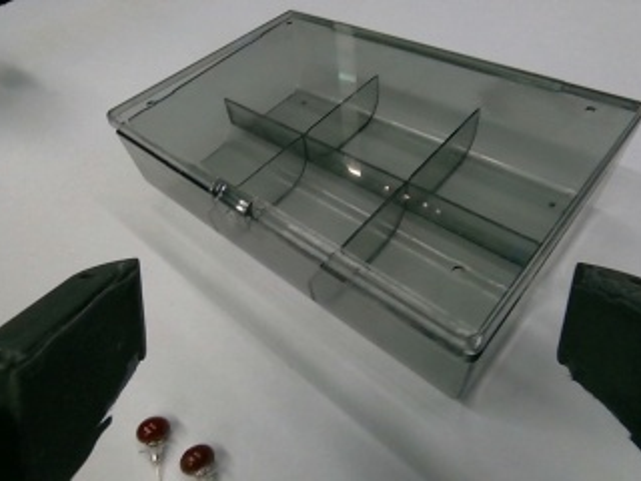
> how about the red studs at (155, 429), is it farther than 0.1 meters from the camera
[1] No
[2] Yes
2
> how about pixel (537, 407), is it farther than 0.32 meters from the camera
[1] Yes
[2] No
2
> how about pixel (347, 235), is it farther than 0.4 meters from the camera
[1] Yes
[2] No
2
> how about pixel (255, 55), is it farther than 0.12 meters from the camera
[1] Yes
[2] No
1
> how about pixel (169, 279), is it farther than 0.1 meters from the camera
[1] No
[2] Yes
2
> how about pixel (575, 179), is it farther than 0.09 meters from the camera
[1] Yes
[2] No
1
